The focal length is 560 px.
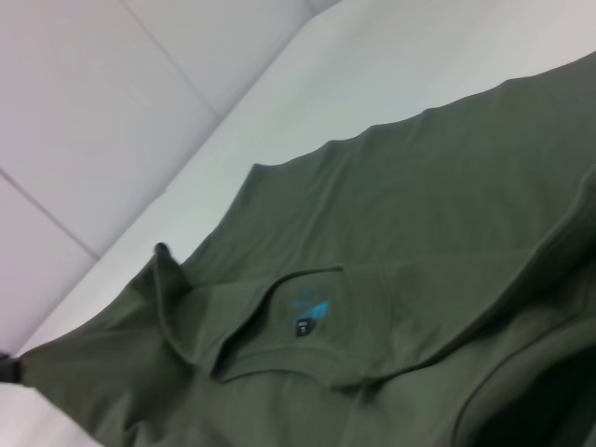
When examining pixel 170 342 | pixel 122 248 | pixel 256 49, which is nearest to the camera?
pixel 170 342

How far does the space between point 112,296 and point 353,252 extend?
449 mm

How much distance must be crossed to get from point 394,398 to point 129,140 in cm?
84.7

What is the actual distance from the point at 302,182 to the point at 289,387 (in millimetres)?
303

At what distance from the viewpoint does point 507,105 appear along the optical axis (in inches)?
18.97

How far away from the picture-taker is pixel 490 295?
0.335 meters

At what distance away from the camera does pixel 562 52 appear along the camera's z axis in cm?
49.4

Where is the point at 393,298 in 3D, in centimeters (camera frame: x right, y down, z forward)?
(6.1, 5.0, 38.6)

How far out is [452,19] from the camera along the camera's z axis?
0.730 meters

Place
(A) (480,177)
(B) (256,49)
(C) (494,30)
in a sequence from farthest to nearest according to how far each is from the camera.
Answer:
(B) (256,49) > (C) (494,30) > (A) (480,177)

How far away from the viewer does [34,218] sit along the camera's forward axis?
0.927 meters

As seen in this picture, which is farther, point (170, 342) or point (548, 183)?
point (170, 342)

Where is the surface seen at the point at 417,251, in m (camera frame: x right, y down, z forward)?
(0.083, 0.019, 0.408)

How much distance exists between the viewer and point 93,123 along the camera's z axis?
100.0 centimetres

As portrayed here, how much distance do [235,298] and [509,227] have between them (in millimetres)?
259

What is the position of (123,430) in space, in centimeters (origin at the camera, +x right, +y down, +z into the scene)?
(-14.3, 16.3, 45.2)

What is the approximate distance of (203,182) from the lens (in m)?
0.921

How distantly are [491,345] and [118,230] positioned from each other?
83.4cm

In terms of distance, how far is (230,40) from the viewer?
1.204 m

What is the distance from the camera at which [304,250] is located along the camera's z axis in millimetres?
523

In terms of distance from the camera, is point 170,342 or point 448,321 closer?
point 448,321

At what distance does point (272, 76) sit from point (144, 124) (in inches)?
10.90
